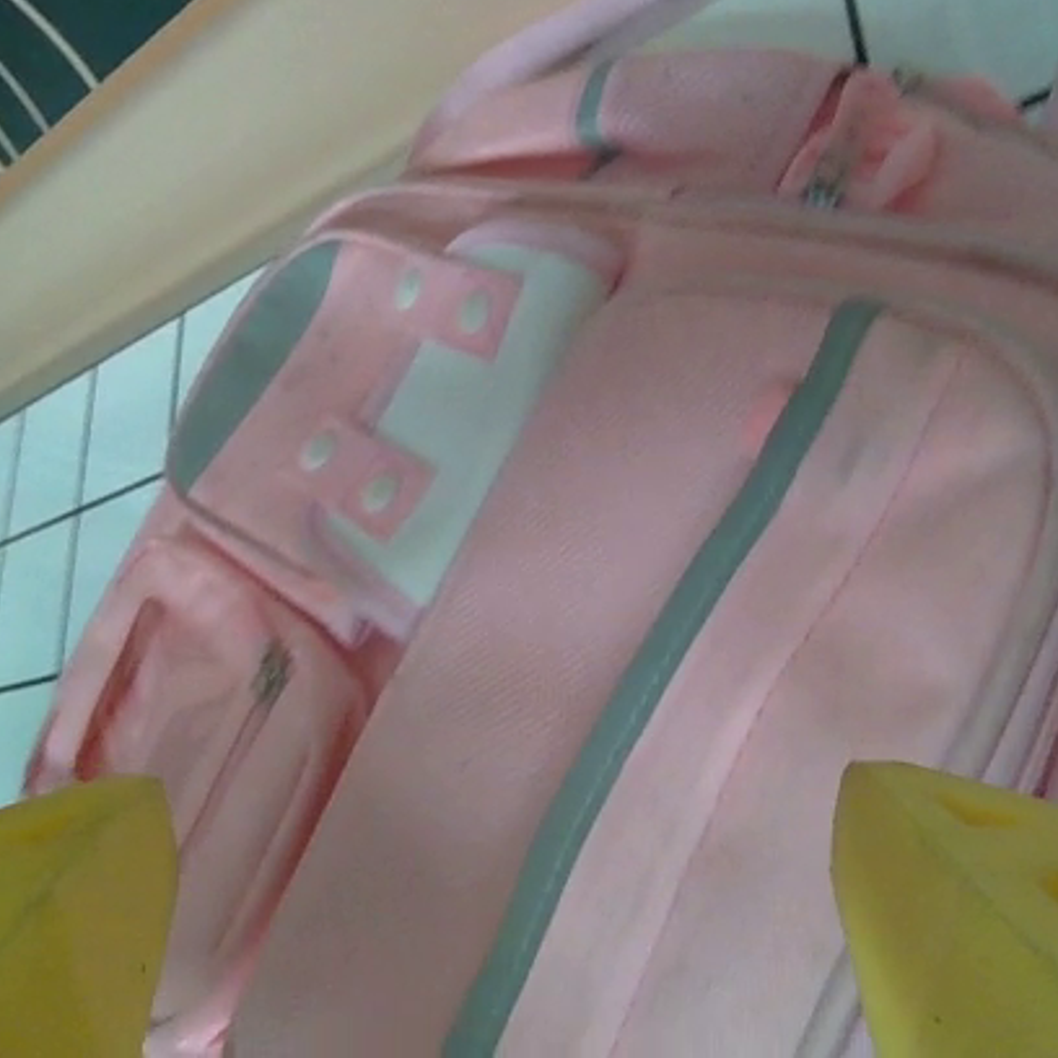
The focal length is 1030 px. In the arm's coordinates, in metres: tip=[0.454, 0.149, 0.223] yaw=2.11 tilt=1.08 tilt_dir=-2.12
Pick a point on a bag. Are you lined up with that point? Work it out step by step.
Bag: at (548, 722)
Spot straight below the gripper: (957, 859)
Offset right in the picture ≈ -0.081 m
Offset up in the picture ≈ 0.032 m
Picture right, in the arm's axes = (cos(yaw), sin(yaw)) = (cos(2.11), sin(2.11)) = (-0.513, 0.858)
Picture up, in the arm's axes = (-sin(yaw), cos(yaw)) = (-0.858, -0.513)
Move = offset right * picture right + offset up * picture up = -0.081 * (-0.513, 0.858) + 0.032 * (-0.858, -0.513) = (0.014, -0.086) m
Target = tip + move = (0.454, 0.149) + (0.014, -0.086) = (0.468, 0.063) m
Length of the move = sqrt(0.014^2 + (-0.086)^2) = 0.087 m
Lined up (within 0.02 m)? 0.087 >= 0.02, so no
